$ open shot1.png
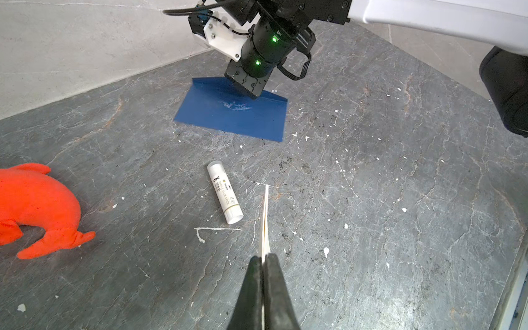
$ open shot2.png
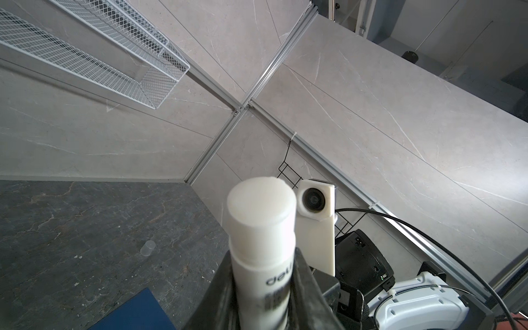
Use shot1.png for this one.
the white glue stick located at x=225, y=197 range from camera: 31.8 cm
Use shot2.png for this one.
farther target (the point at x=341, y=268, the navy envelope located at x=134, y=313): the navy envelope located at x=134, y=313
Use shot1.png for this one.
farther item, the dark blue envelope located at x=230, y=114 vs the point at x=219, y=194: the dark blue envelope located at x=230, y=114
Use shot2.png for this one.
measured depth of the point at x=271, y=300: 6.9 cm
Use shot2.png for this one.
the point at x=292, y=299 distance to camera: 7.6 cm
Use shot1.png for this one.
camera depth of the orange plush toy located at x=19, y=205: 25.8 cm
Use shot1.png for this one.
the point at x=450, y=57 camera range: 60.5 cm
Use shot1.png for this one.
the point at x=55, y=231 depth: 26.3 cm
